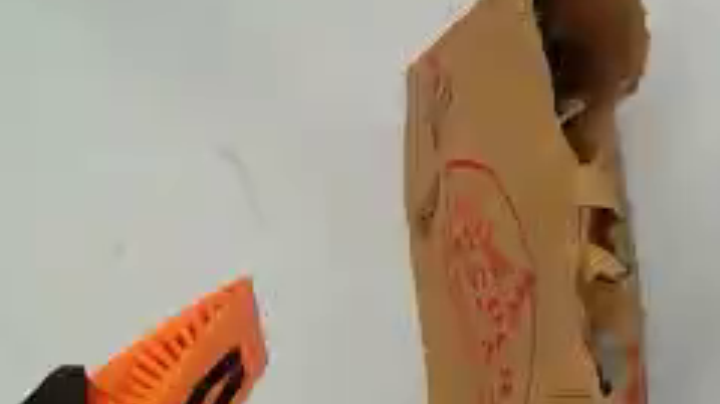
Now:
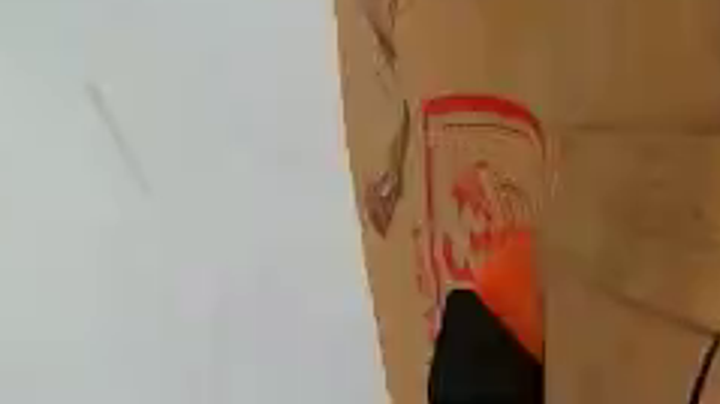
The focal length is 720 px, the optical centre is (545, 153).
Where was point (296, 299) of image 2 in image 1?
[373, 311]
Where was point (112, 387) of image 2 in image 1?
hidden
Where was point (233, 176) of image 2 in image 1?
[329, 216]
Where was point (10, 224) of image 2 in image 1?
[162, 252]
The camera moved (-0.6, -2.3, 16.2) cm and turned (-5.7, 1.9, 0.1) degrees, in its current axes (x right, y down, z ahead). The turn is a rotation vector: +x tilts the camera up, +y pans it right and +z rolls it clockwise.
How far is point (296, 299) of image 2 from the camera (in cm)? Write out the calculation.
In image 1: (373, 311)
Lens distortion: small
With the camera's turn undone = (373, 311) rotated by (5.7, -1.9, -0.1) degrees = (351, 239)
Parallax in y = 239 − 299 = -60 px
Pixels from centre = 239 − 153 = 86 px
Depth = (focal length × move down − pixels from centre × move ahead) / parallax = (720 × (-2.3) − 86 × 16.2) / (-60) = (-1656 − 1393.2) / (-60) = -3049.2 / (-60) = 50.8 cm
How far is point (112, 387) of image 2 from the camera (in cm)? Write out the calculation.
In image 1: hidden, so can't triangulate
Estimated depth ≈ 50.3 cm
